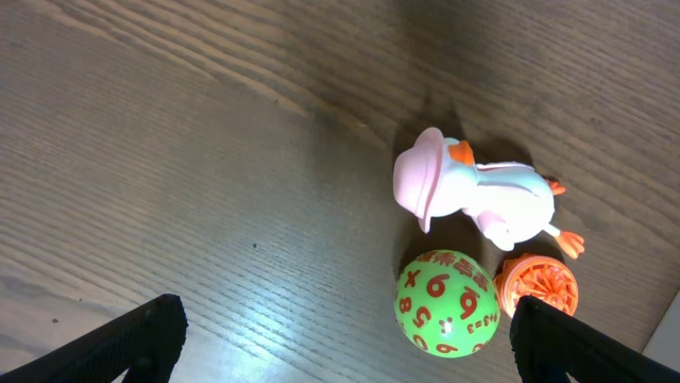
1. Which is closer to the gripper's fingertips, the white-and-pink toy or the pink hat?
pink hat
